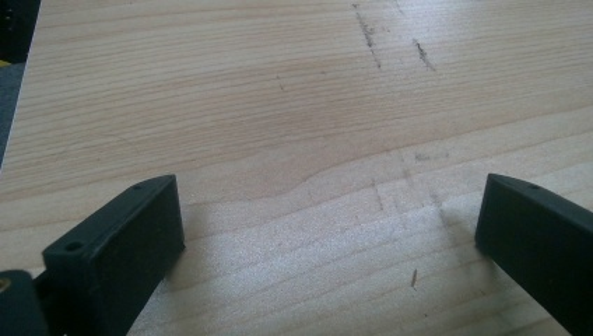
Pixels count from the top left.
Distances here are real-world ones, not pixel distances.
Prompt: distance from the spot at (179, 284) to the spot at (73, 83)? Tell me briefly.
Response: The distance is about 9.9 cm.

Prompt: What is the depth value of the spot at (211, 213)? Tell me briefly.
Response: Around 10.2 cm.

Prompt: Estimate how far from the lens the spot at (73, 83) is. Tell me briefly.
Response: 12.8 cm from the camera.

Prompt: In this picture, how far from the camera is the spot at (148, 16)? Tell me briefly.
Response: Approximately 14.5 cm.

